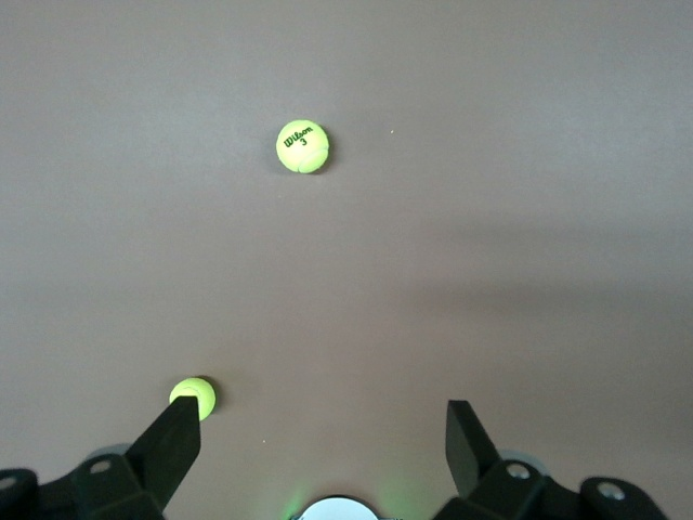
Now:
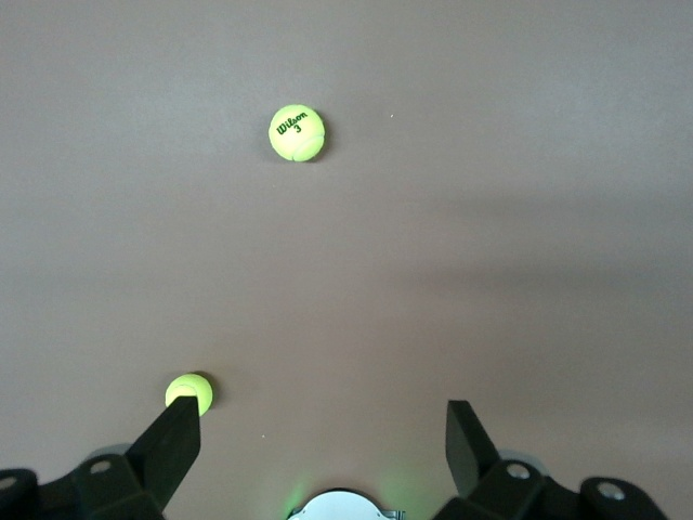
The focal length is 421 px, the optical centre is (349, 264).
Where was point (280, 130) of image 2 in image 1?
[287, 143]
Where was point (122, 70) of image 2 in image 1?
[139, 86]
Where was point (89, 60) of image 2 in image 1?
[108, 76]
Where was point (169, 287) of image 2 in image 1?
[176, 293]
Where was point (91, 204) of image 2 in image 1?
[104, 211]
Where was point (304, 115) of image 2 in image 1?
[310, 129]
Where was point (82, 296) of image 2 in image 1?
[92, 300]
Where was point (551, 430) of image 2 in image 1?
[546, 437]
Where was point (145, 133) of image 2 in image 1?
[158, 145]
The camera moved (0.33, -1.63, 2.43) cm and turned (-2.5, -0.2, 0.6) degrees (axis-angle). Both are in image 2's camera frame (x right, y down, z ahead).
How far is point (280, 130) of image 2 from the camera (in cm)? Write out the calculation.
Same point in image 1: (287, 143)
Lens distortion: small
With the camera's turn undone = (287, 143) rotated by (2.5, 0.2, -0.6) degrees = (286, 124)
Shift in x = 286 − 280 = 6 px, too small to triangulate
Estimated depth ≈ 50.7 cm
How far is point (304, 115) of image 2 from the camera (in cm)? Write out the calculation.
Same point in image 1: (310, 129)
Lens distortion: small
With the camera's turn undone = (310, 129) rotated by (2.5, 0.2, -0.6) degrees = (309, 109)
Shift in y = 109 − 115 = -6 px, too small to triangulate
Estimated depth ≈ 50.6 cm
